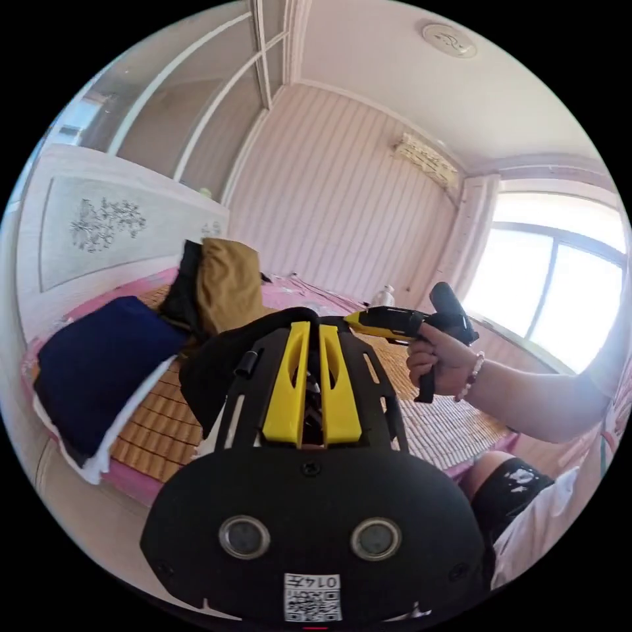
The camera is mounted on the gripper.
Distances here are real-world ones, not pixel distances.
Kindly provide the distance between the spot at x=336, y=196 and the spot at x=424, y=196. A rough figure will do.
4 ft
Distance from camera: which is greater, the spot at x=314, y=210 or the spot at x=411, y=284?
the spot at x=411, y=284
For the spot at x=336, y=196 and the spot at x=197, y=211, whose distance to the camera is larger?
the spot at x=336, y=196
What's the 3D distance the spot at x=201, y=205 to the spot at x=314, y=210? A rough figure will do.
4 ft
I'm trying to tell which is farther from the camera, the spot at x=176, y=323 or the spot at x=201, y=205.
the spot at x=201, y=205
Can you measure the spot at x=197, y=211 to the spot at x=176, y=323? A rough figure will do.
4 ft
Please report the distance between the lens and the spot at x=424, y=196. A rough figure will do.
6 ft
